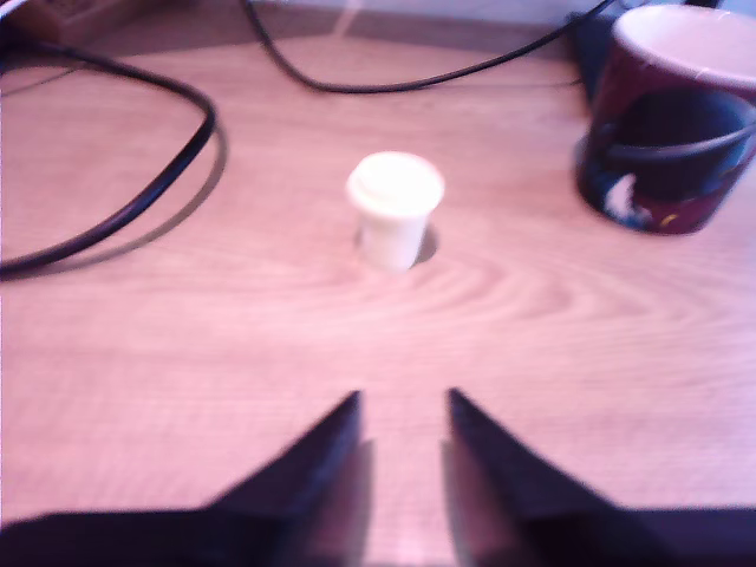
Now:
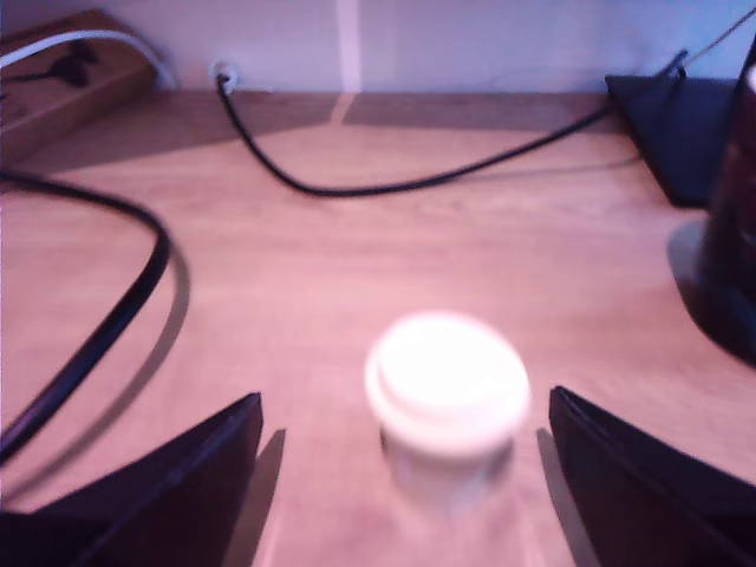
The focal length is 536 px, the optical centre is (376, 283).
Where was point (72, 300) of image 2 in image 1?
[144, 147]
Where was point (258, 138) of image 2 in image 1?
[274, 42]
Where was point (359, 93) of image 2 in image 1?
[359, 11]
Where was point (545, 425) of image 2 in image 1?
[460, 238]
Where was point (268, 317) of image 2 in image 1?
[284, 168]
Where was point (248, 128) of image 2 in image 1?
[267, 31]
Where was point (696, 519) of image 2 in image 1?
on the gripper
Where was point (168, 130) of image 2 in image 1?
[200, 30]
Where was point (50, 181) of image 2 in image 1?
[114, 62]
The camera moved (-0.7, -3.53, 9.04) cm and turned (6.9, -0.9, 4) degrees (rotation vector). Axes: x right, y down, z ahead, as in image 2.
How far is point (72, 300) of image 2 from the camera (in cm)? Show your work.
Match in image 1: (144, 147)
Lens distortion: small
Corrected for the turn = (144, 147) rotated by (-6.9, 0.9, -4) degrees = (152, 230)
Parallax in x = 152 - 72 = 80 px
Pixels from centre = 152 - 376 = -224 px
Depth = (focal length * move right - pixels from centre * move ahead) / parallax = (536 * (-0.7) - (-224) * 9.04) / 80 = (-375.2 - (-2024.96)) / 80 = 1649.76 / 80 = 20.6 cm
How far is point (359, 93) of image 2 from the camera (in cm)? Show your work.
Match in image 1: (359, 11)
Lens distortion: small
Corrected for the turn = (359, 11) rotated by (-6.9, 0.9, -4) degrees = (352, 89)
Parallax in x = 352 - 359 = -7 px, too small to triangulate
Estimated depth: about 38.6 cm
